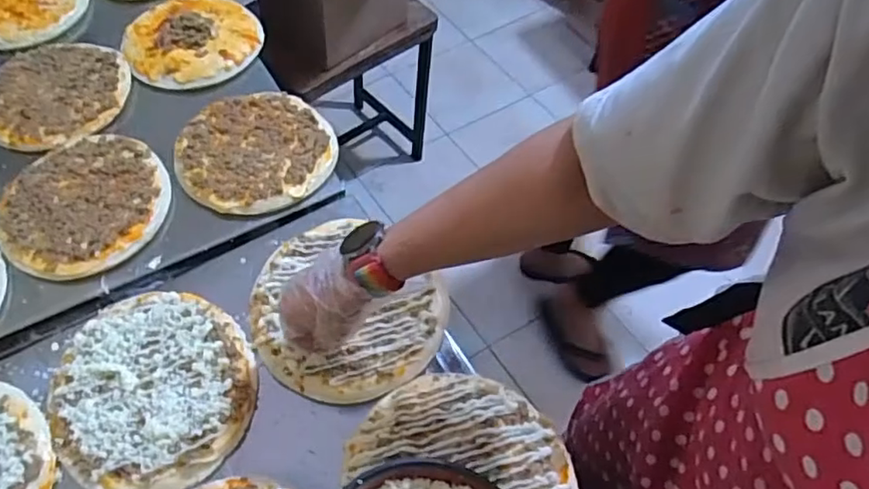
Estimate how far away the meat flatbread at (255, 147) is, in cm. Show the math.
Opposite edges: (174, 152), (338, 152)
Actual span ≈ 21.0 cm
Apparent span = 338 - 174 = 164 px
Focal length ≈ 600 px
Depth = focal length × actual span / apparent span = 600 × 21.0 / 164 = 76.8 cm
